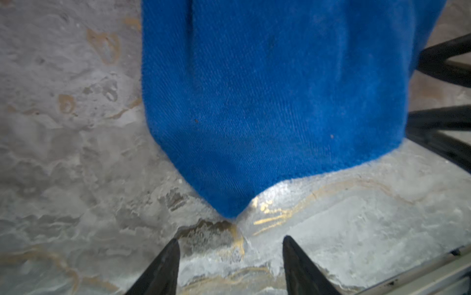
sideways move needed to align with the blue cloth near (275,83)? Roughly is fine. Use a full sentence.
The TCP must translate sideways to align with the blue cloth near (275,83), by 2 cm right.
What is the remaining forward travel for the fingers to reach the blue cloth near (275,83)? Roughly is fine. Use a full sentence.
The fingertips would come level with the blue cloth near (275,83) after a forward move of 2 cm.
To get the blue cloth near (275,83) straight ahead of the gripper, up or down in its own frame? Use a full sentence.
In gripper coordinates, pointing straight at the blue cloth near (275,83) requires the gripper to move up.
